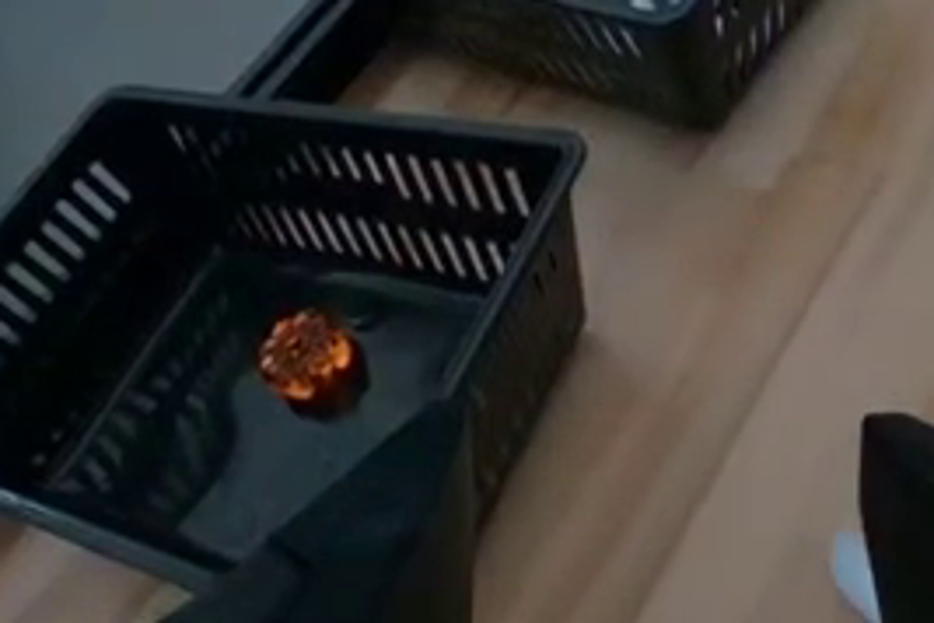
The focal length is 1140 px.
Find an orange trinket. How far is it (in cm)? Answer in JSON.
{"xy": [309, 365], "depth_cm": 28.2}
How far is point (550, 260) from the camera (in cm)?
23.9
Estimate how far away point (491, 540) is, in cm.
24.6
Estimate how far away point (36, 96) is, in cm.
208.5
